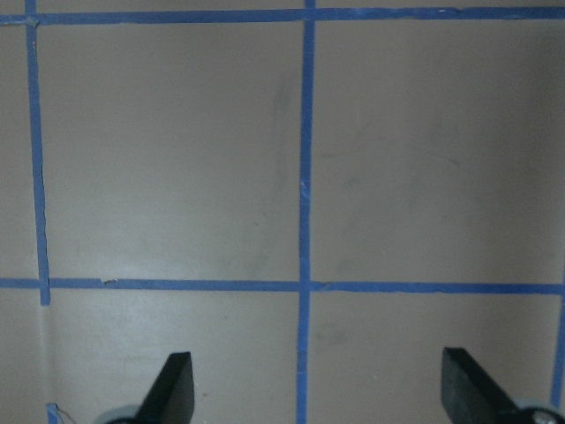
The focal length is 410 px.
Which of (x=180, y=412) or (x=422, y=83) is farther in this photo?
(x=422, y=83)

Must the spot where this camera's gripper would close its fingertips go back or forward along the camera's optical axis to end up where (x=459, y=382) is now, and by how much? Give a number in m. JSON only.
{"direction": "back", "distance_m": 0.031}

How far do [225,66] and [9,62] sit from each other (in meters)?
0.194

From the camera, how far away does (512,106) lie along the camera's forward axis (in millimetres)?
351

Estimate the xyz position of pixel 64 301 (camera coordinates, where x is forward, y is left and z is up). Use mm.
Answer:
(389, 209, -85)

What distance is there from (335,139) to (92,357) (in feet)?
1.016

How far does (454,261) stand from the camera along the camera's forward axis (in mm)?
370

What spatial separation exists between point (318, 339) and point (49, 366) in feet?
0.860

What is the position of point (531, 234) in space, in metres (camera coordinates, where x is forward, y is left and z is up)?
(0.364, -0.220, -0.020)

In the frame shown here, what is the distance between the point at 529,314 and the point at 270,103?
0.988 feet

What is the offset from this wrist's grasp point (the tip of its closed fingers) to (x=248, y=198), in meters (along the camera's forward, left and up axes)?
(0.210, 0.044, 0.070)

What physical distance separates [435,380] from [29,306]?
1.284 feet

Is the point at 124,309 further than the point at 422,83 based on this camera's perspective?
Yes

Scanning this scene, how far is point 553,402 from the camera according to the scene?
0.383m

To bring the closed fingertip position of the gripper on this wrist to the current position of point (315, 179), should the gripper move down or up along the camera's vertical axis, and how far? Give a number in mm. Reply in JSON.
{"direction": "up", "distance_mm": 86}

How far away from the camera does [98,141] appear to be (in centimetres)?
36.9

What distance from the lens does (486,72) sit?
0.349 meters

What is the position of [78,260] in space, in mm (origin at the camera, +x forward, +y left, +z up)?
(383, 193, -45)

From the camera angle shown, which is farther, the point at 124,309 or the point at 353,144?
the point at 124,309

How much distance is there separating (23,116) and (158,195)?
0.462 feet

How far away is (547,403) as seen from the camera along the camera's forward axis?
0.383 meters

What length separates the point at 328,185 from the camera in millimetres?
366

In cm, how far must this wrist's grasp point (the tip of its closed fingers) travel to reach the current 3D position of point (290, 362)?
24.3

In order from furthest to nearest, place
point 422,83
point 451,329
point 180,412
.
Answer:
1. point 451,329
2. point 422,83
3. point 180,412

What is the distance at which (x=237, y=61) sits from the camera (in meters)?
0.356

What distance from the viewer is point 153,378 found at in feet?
1.297

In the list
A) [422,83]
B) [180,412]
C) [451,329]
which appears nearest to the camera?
[180,412]
